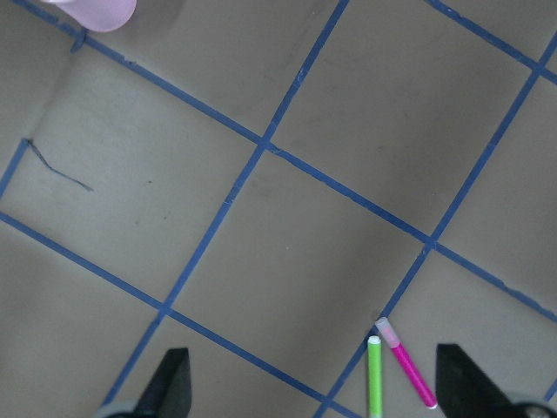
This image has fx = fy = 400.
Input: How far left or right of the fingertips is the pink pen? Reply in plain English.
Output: In the left-right direction, the pink pen is displaced from the claw by 11.8 centimeters right.
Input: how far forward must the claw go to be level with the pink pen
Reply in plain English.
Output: In the pointing direction, the distance still to close between the jaws and the pink pen is 32.3 centimeters.
